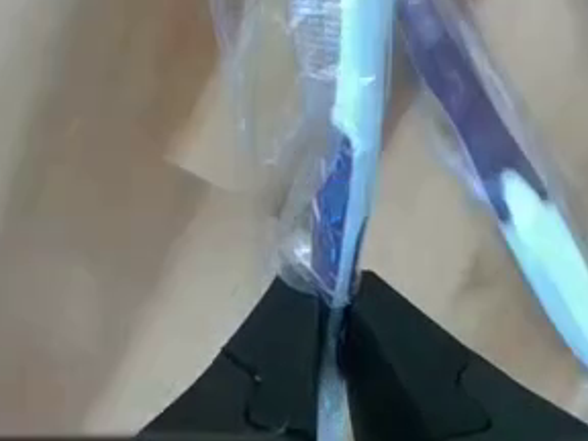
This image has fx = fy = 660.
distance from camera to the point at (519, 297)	17.2 cm.
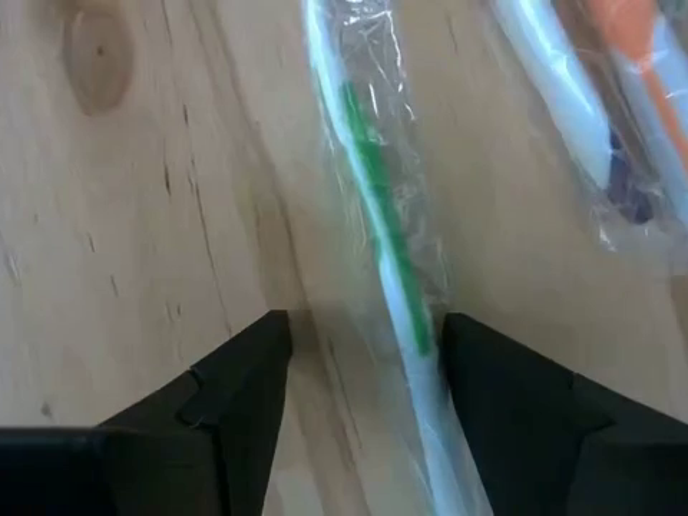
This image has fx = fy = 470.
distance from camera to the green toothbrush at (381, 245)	10.6 cm.
